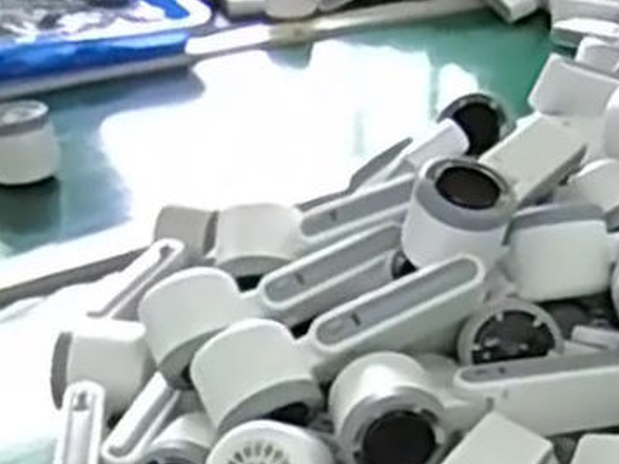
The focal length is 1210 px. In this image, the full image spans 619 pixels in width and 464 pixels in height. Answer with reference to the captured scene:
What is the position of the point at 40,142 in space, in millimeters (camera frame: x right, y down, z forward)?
(-216, -72, 1051)

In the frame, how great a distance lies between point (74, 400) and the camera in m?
0.72

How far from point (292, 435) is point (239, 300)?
0.13 meters

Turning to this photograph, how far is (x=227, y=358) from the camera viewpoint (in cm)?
66.0

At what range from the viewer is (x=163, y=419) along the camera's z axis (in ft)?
2.33

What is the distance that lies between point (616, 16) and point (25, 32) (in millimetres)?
620

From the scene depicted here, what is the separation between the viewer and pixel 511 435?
0.61 metres

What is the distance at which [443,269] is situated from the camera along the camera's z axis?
66.6cm

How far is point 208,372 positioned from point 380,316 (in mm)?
96

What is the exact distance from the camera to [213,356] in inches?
25.97

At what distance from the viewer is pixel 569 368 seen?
65.5 centimetres

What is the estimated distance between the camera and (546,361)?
65.7cm

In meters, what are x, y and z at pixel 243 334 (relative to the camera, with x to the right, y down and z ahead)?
(-0.034, 0.055, 0.661)

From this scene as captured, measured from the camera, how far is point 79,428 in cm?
70.2

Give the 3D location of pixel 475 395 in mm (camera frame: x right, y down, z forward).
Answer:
(88, 87, 640)
